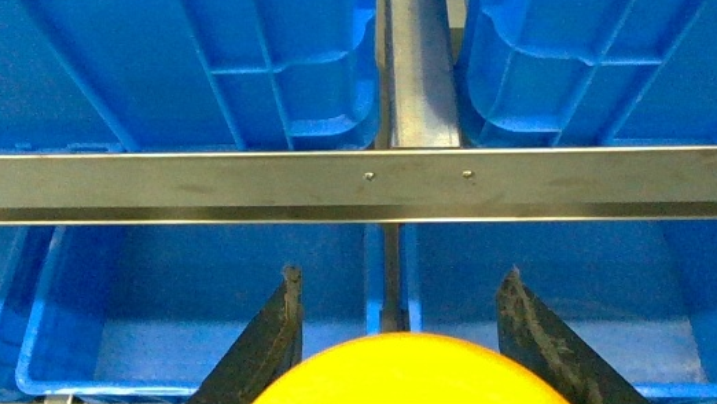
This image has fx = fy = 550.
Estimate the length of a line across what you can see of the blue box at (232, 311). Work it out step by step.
Real size ≈ 42.0 cm
Edge pixels: (32, 314), (380, 310)
Size in pixels = √((380 - 32)² + (314 - 310)²) = 348 px
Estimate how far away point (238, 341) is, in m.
0.075
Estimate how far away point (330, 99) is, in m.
0.272
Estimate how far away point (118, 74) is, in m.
0.246
